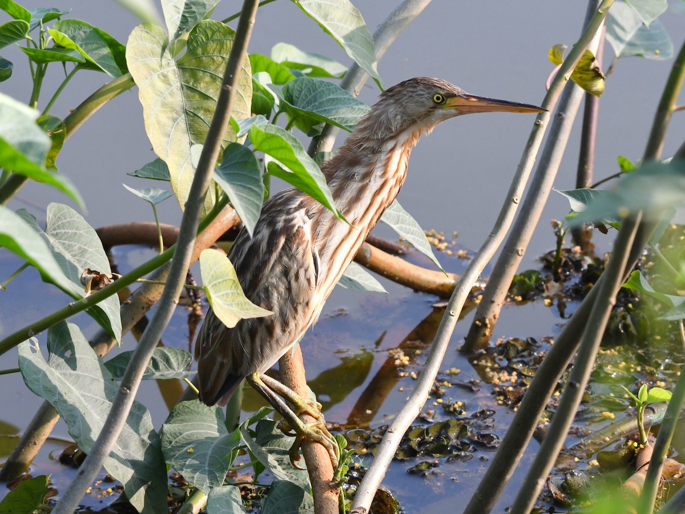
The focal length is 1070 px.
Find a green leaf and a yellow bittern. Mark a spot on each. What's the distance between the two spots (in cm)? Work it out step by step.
Green leaf: pixel (184, 93), depth ≈ 54.0 cm
Yellow bittern: pixel (321, 244), depth ≈ 70.0 cm
Offset across the image ≈ 9.9 cm
Depth offset = 70.0 − 54.0 = 16.0 cm
Distance = √(offset across the image² + depth offset²) = √(9.9² + 16.0²) = 18.8 cm
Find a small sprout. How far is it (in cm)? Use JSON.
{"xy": [644, 403], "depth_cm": 70.2}
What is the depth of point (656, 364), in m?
0.879
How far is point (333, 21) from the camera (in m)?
0.564
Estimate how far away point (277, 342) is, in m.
0.692
